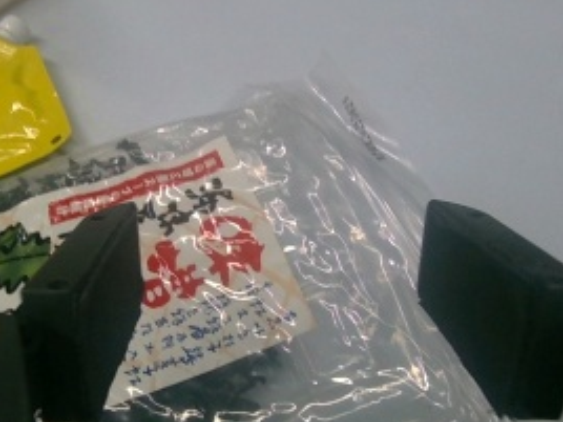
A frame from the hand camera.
Q1. how far away is the spot at (x=221, y=9) from the camera in this shot
Report lengths in centimeters. Number only.
A1. 31.9

Q2. Which is farther out, the spot at (x=496, y=297) or the spot at (x=404, y=332)?
A2. spot at (x=404, y=332)

Q3. camera-to-spot at (x=370, y=217) minus camera-to-spot at (x=442, y=381)? Report lengths in centimeters. Number only.
A3. 4.1

Q4. Depth to the spot at (x=61, y=112), please. Report lengths in centimeters. Number only.
A4. 25.2

Q5. How far does the spot at (x=28, y=221) lie from the point of view of this shot? Report lengths in centimeters. Number only.
A5. 18.8

Q6. In the actual world, the spot at (x=442, y=381) is how far from the spot at (x=370, y=217)? Report lengths in centimeters. Number only.
A6. 7.4

Q7. Quick check: how far is the spot at (x=221, y=9) from the spot at (x=28, y=221)? Report lengths in centimeters. Number only.
A7. 20.9

